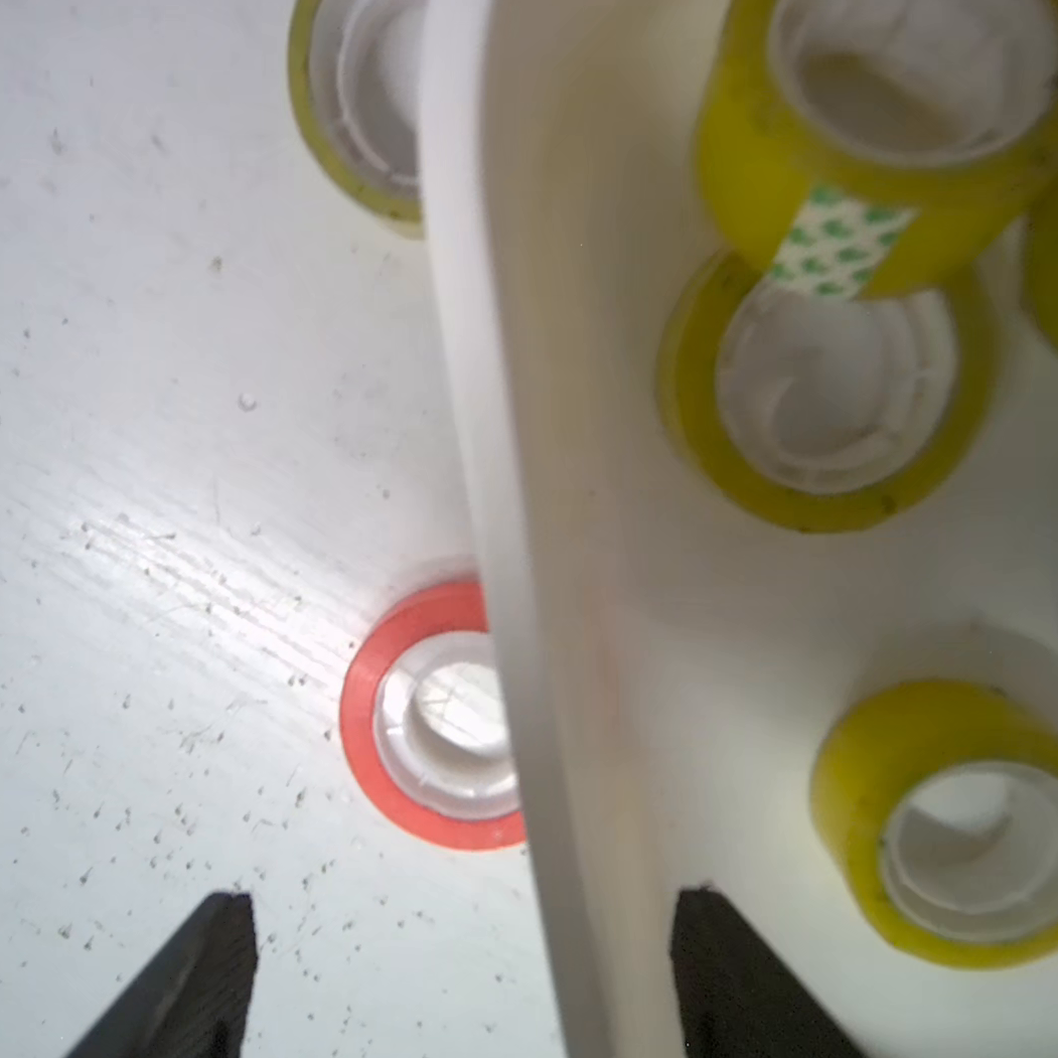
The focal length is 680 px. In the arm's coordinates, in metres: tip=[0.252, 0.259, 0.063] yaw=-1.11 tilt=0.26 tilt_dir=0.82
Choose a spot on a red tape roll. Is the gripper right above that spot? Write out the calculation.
Red tape roll: at (445, 610)
Going straight down, the gripper lands at: (484, 731)
Offset right in the picture ≈ -0.008 m
Offset up in the picture ≈ 0.026 m
Picture right, in the arm's axes = (cos(yaw), sin(yaw)) = (cos(-1.11), sin(-1.11)) = (0.445, -0.896)
Picture up, in the arm's axes = (-sin(yaw), cos(yaw)) = (0.896, 0.445)
Move = offset right × picture right + offset up × picture up = -0.008 × (0.445, -0.896) + 0.026 × (0.896, 0.445) = (0.020, 0.019) m
New position = tip + move = (0.252, 0.259) + (0.020, 0.019) = (0.272, 0.278) m
Distance to move = √(0.020² + 0.019²) = 0.028 m
Lined up (within 0.02 m)? 0.028 ≥ 0.02, so no
